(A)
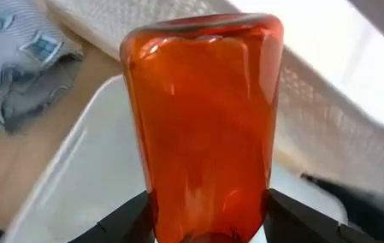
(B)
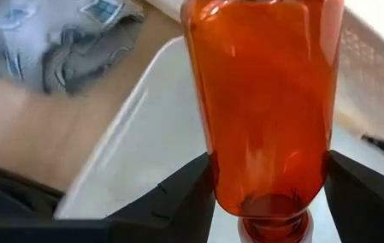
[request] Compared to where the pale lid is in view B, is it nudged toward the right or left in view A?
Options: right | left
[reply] left
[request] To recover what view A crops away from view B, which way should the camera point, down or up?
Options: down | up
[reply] down
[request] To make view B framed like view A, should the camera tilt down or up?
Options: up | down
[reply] up
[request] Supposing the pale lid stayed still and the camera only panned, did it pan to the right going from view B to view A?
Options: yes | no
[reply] yes
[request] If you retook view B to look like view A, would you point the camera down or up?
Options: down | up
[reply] up
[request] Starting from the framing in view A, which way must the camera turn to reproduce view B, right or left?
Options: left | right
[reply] left
